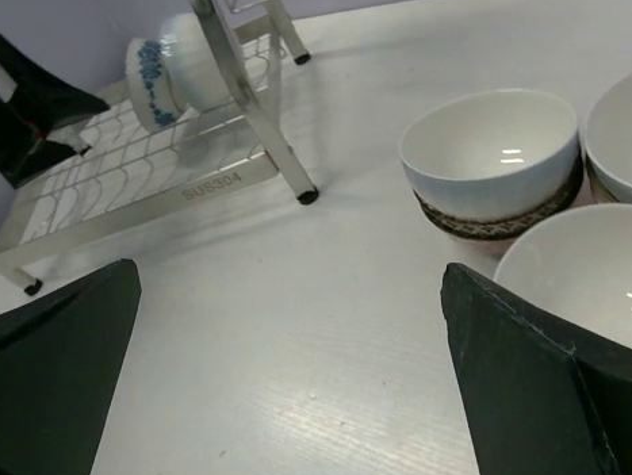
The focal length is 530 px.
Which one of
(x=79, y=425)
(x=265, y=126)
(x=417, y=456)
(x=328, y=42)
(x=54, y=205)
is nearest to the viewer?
(x=79, y=425)

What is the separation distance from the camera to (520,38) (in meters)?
0.56

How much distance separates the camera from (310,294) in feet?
1.55

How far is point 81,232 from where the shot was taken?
0.58 metres

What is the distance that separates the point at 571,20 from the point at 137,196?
545mm

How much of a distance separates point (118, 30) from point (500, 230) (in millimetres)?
892

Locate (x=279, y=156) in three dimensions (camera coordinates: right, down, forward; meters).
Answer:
(-0.035, -0.077, 0.501)

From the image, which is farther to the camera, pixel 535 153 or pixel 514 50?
pixel 514 50

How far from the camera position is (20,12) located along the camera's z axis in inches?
32.77

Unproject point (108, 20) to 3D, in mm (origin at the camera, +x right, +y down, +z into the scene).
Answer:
(-389, -406, 965)

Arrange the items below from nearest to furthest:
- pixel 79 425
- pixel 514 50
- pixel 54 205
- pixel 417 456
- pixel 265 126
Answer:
pixel 79 425
pixel 417 456
pixel 265 126
pixel 514 50
pixel 54 205

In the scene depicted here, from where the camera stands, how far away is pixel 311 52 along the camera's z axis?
718mm

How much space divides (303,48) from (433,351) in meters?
0.47

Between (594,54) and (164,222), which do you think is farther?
(164,222)

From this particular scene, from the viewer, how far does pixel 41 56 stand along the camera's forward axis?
0.86 metres

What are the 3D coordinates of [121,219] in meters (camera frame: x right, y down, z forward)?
(-0.207, -0.019, 0.559)

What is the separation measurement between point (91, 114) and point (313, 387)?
13.65 inches

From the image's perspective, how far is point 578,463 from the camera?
0.251 ft

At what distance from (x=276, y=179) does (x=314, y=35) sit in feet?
0.89

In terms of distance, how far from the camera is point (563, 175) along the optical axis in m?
0.33

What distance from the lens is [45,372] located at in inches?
3.91

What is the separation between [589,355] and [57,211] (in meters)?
0.79

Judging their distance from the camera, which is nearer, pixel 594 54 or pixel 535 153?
pixel 535 153
